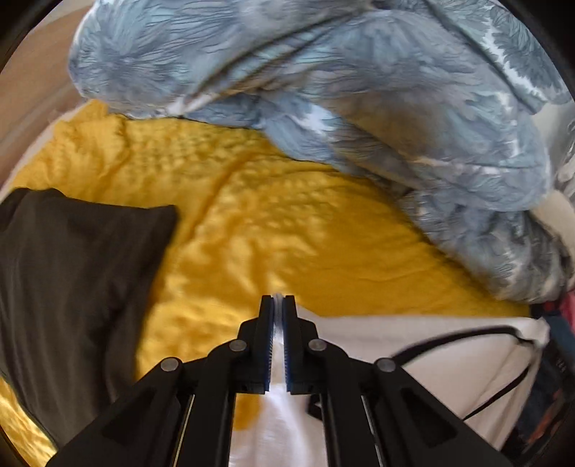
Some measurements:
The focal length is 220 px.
the white garment at pixel (442, 363) distance from lens ... 18 centimeters
the yellow bedspread at pixel (252, 223) camera distance ... 21 centimeters
point (392, 219) distance from lens ... 27 centimeters
point (374, 220) camera depth ... 26 centimeters
